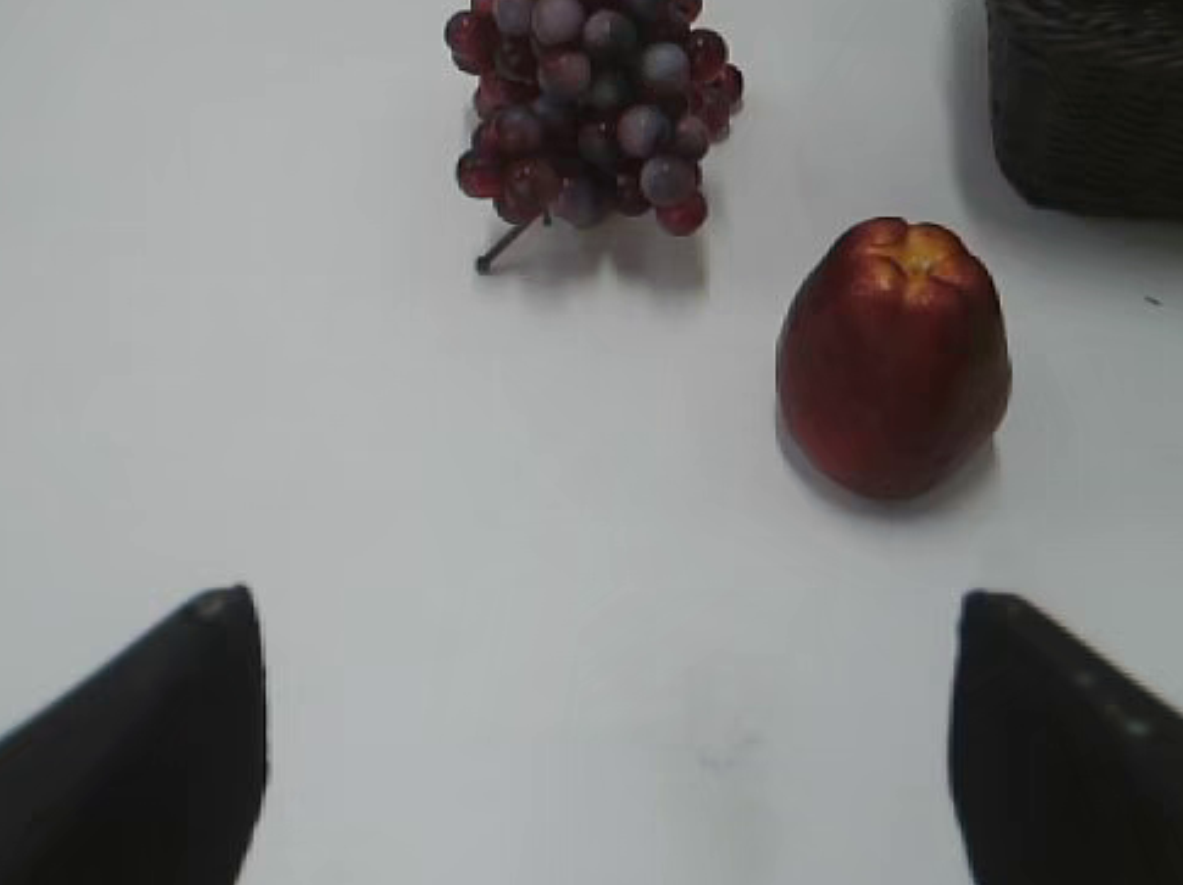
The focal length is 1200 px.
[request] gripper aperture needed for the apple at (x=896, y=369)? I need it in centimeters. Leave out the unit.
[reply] 7.7
